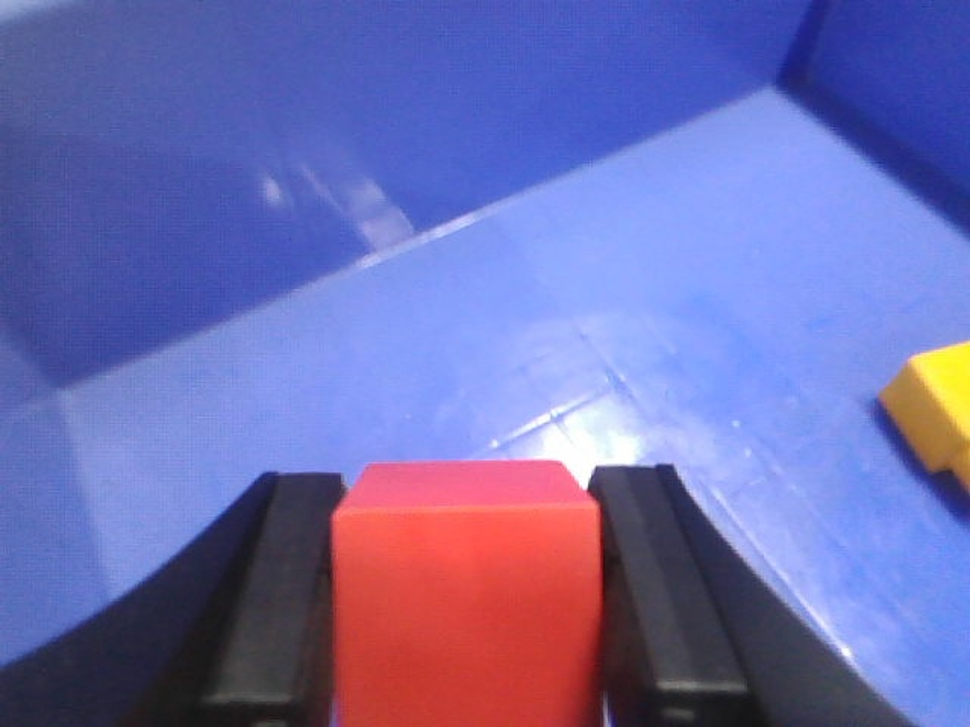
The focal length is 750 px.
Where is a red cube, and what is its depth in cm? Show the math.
Position in the image: (463, 583)
Endpoints: (334, 592), (602, 592)
Size in the image = 602 − 334 = 268 px
Real size ≈ 3.3 cm
Depth = focal length × real size ÷ size in the image = 750 × 3.3 ÷ 268 = 9.2 cm
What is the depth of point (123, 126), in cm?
24.9
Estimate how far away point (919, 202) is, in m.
0.362
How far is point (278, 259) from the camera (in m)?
0.324
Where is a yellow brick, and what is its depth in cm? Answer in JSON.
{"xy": [937, 406], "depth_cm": 26.6}
